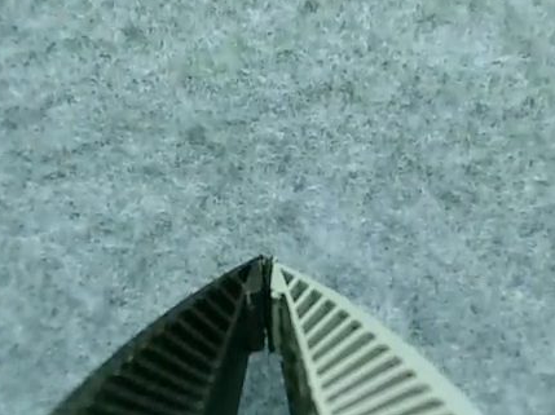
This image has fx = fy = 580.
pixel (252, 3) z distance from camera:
14.5 centimeters
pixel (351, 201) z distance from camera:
13.9 centimeters
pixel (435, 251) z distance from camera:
13.7 centimeters
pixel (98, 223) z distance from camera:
14.0 centimeters
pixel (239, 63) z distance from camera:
14.3 centimeters
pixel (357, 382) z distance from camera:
9.2 centimeters
